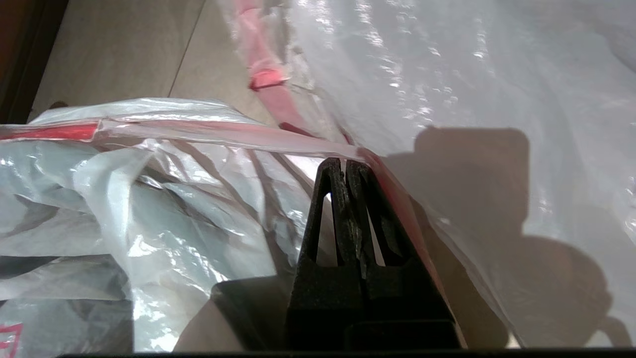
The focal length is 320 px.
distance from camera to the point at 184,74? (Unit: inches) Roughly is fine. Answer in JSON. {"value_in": 17}
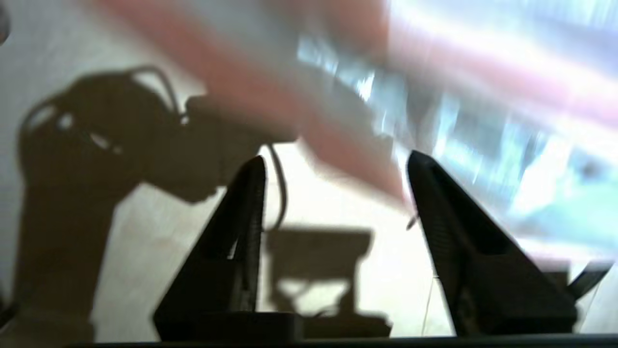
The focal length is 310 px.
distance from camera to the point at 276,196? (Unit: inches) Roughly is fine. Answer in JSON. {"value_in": 17}
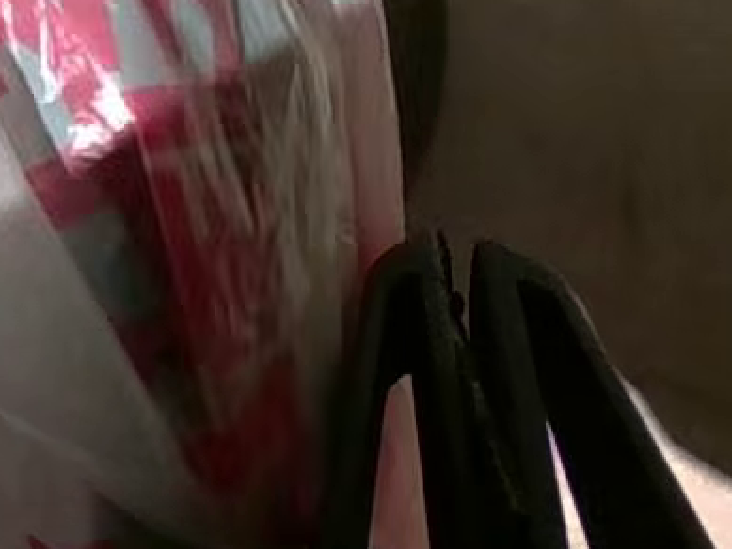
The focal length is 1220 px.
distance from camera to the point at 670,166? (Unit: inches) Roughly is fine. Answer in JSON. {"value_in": 13}
